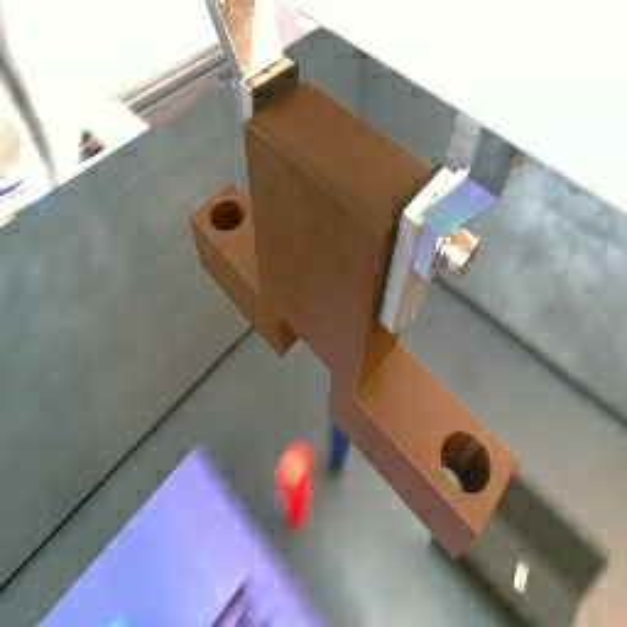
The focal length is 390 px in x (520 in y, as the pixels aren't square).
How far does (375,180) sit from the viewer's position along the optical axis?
12.6cm

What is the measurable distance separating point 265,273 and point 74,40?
55.9 cm

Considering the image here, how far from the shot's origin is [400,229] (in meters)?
0.12

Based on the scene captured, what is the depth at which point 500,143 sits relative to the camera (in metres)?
0.09

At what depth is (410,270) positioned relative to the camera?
122 millimetres

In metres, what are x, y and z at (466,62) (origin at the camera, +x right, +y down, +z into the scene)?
(0.029, -0.034, 0.068)

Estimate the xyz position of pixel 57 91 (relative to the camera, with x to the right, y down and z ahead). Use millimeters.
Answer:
(-333, -226, 509)

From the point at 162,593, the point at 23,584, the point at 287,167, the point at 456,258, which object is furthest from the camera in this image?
the point at 23,584

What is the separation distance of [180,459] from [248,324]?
5.85 inches

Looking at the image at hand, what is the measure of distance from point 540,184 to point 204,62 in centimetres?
67.4

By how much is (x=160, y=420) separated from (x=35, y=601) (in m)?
0.16

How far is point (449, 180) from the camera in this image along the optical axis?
0.11 metres

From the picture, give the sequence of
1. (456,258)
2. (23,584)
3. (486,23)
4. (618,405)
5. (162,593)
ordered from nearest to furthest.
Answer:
(486,23), (456,258), (162,593), (23,584), (618,405)

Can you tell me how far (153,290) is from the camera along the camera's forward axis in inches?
16.48

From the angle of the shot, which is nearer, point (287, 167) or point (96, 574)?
point (287, 167)

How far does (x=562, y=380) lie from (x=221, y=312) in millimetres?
414

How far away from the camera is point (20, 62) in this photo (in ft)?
1.44

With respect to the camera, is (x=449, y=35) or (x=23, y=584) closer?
(x=449, y=35)

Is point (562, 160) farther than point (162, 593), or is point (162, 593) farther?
point (162, 593)

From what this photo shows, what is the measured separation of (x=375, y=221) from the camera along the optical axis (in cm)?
11.6

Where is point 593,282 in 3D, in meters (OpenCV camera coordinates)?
(0.331, -0.029, 0.436)

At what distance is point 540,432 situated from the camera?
1.386 feet

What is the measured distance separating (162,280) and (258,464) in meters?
0.18
